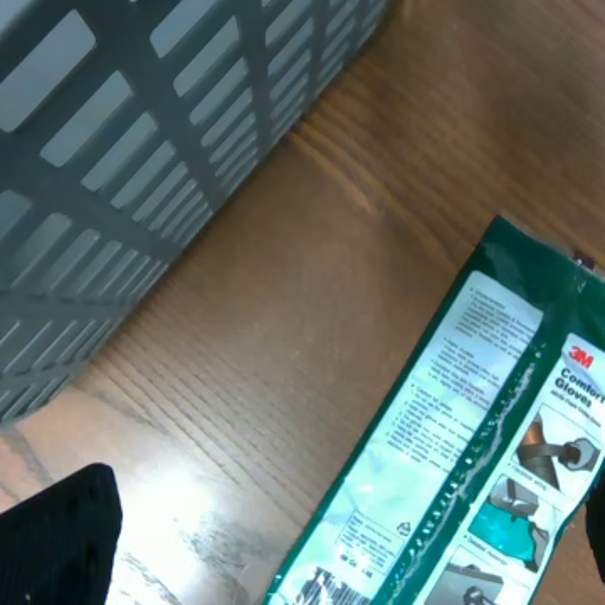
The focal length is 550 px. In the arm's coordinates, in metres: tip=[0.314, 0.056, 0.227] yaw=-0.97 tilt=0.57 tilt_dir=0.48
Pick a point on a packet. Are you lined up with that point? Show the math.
Packet: at (538, 358)
Where the gripper would land: (316, 402)
Offset right in the image ≈ 0.133 m
Offset up in the image ≈ 0.028 m
Image right, in the arm's axes = (cos(yaw), sin(yaw)) = (cos(-0.97), sin(-0.97)) = (0.565, -0.825)
Image up, in the arm's axes = (-sin(yaw), cos(yaw)) = (0.825, 0.565)
Move = offset right × image right + offset up × image up = 0.133 × (0.565, -0.825) + 0.028 × (0.825, 0.565) = (0.098, -0.094) m
New position = tip + move = (0.314, 0.056) + (0.098, -0.094) = (0.412, -0.038) m
Length of the move = √(0.098² + (-0.094)²) = 0.136 m
Lined up (within 0.02 m)? 0.136 ≥ 0.02, so no
